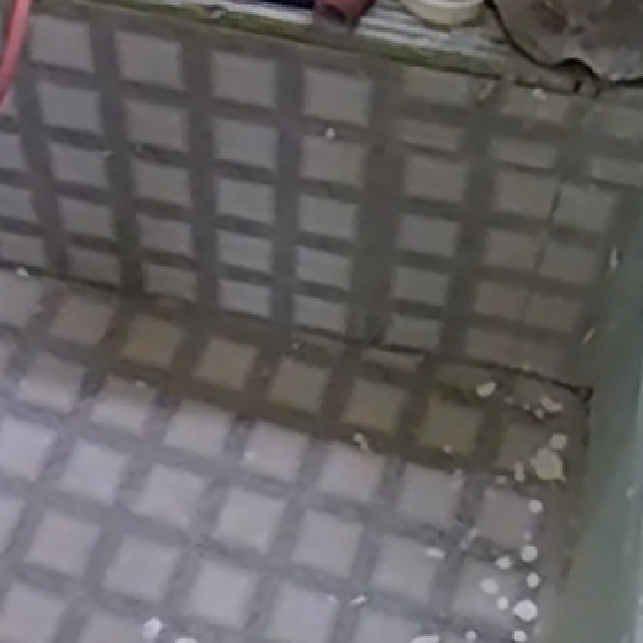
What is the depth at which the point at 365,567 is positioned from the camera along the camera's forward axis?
1591mm

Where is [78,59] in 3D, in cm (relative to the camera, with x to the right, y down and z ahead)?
(-25.4, -27.4, 142.7)

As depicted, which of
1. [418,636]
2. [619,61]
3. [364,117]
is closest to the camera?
[619,61]

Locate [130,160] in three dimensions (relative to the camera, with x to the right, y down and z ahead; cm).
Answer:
(-21.8, -18.3, 154.5)

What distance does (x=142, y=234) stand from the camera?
1689 millimetres

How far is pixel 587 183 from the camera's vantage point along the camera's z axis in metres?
1.403

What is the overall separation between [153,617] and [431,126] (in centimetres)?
64.5

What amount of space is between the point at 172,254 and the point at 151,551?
374 mm

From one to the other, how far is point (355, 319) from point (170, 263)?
0.246 metres

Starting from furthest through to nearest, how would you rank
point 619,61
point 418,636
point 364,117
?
point 418,636 → point 364,117 → point 619,61

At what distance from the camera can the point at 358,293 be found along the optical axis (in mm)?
1677

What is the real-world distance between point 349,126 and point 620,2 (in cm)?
34.1

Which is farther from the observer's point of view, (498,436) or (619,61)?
(498,436)

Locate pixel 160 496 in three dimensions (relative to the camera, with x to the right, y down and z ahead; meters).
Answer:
(-0.196, 0.213, 1.633)

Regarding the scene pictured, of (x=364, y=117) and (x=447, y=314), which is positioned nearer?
(x=364, y=117)

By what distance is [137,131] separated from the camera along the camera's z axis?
149.4 centimetres

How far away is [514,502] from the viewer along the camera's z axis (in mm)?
1633

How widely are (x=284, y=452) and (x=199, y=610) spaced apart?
0.758ft

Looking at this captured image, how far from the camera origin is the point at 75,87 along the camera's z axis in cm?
146.7

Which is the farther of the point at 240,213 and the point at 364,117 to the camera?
the point at 240,213

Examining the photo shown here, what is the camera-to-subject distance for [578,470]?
1.649 meters

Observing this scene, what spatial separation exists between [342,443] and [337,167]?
1.252ft

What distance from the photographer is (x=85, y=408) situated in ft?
5.565
